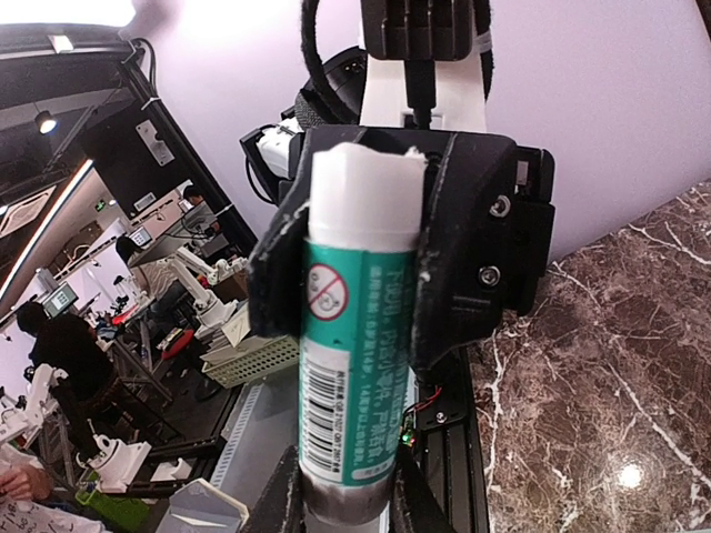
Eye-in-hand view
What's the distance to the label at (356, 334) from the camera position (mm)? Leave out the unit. 66
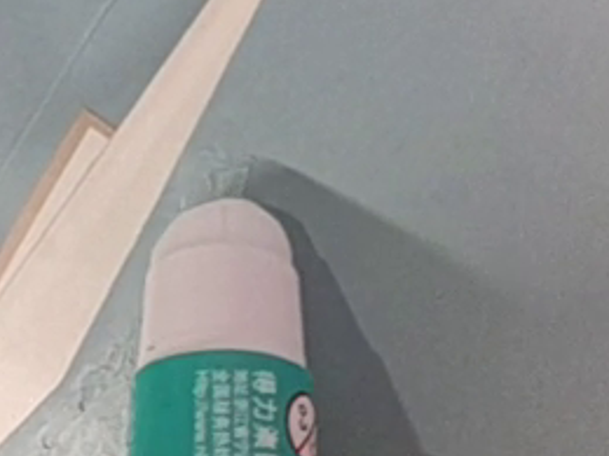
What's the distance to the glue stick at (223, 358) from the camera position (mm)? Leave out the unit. 91
